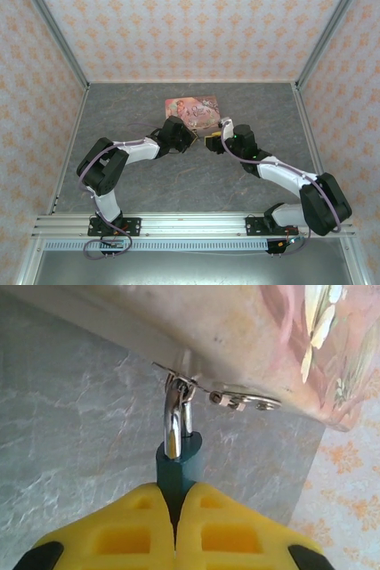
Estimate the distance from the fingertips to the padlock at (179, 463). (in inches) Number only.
0.6
